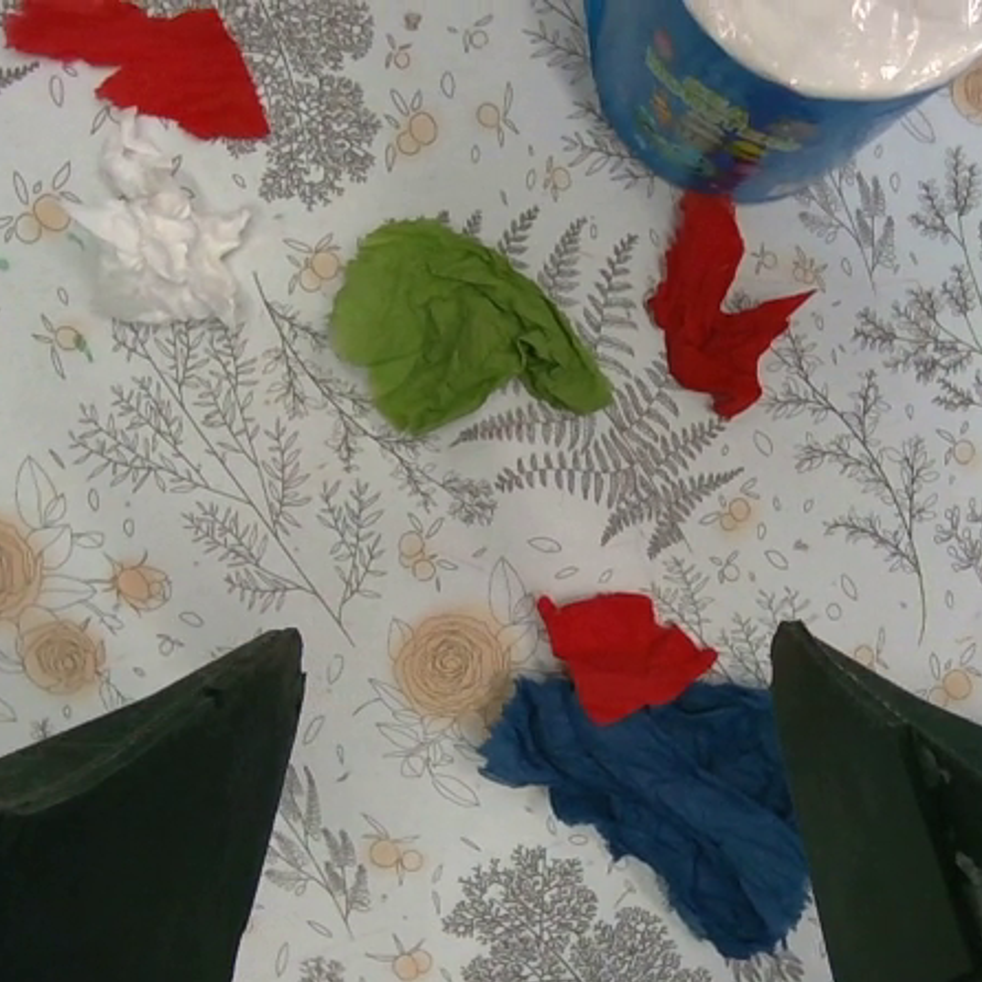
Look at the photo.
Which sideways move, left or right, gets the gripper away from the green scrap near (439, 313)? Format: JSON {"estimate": "right"}
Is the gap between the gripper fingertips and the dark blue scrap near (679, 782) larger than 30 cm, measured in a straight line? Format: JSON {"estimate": false}
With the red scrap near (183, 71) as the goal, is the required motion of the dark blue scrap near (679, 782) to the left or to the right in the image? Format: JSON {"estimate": "left"}
